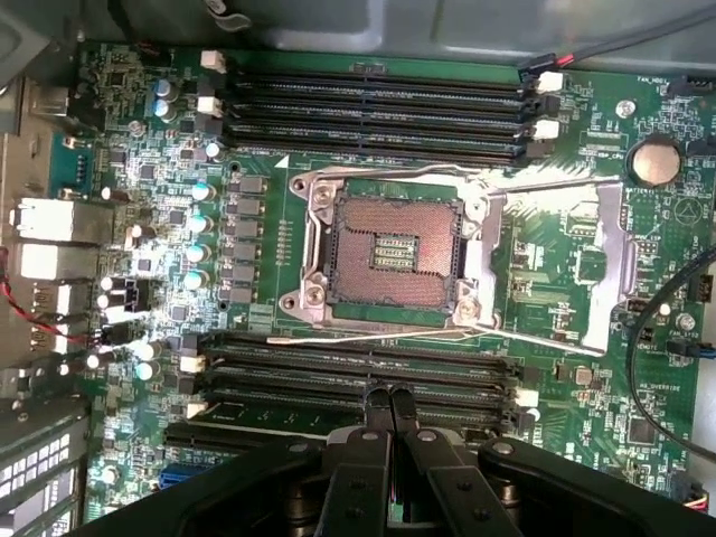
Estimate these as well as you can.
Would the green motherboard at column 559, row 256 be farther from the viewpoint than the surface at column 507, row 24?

yes

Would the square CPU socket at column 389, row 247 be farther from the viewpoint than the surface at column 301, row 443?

yes

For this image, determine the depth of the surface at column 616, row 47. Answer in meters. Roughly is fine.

0.18 meters

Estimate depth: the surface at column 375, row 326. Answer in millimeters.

205 millimeters

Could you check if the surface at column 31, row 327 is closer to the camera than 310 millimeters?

yes

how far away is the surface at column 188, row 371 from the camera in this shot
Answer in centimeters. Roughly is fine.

20 centimeters

